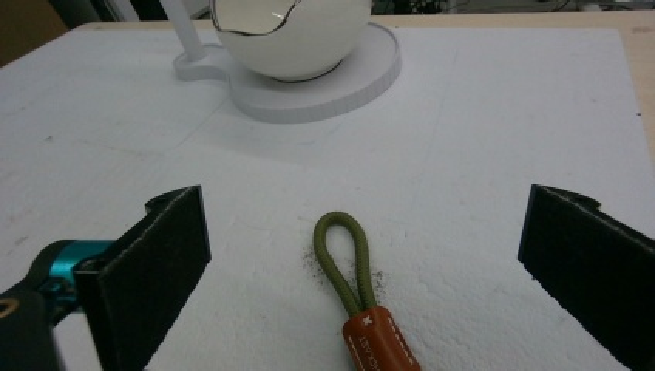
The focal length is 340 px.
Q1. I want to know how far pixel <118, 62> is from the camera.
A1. It's 17.7 inches away.

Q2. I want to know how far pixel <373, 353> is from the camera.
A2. It's 5.5 inches away.

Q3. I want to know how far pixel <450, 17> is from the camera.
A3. It's 15.2 inches away.

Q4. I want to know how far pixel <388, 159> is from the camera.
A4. It's 9.1 inches away.

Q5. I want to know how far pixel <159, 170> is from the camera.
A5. It's 10.6 inches away.

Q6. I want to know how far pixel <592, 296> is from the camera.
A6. It's 2.8 inches away.

